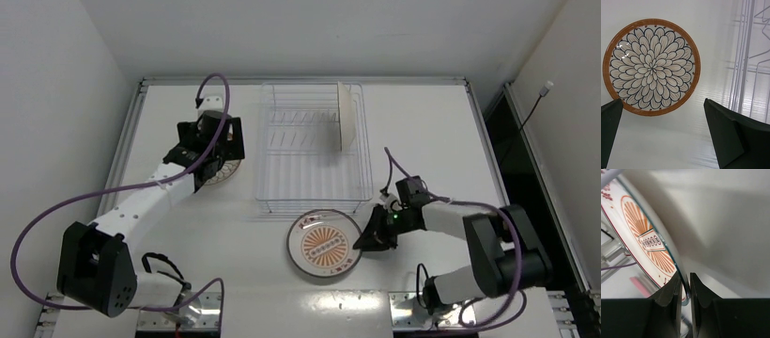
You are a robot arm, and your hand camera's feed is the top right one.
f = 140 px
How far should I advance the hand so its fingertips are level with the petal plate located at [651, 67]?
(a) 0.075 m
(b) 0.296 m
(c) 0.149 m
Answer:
(c) 0.149 m
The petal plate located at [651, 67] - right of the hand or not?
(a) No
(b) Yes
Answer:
(a) No
